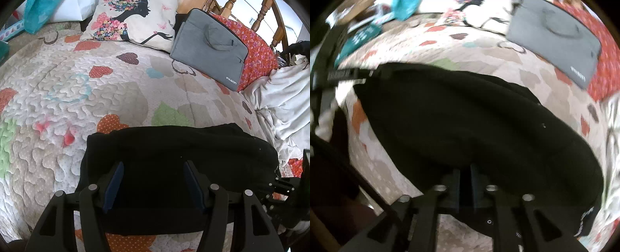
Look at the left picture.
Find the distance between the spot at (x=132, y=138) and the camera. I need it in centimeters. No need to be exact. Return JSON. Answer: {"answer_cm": 14}
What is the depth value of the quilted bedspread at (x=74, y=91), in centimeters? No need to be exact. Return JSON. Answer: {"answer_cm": 18}
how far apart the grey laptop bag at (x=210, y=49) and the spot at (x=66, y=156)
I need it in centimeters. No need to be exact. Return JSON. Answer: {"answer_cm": 59}
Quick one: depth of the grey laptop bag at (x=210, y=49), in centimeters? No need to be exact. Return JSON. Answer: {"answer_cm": 41}
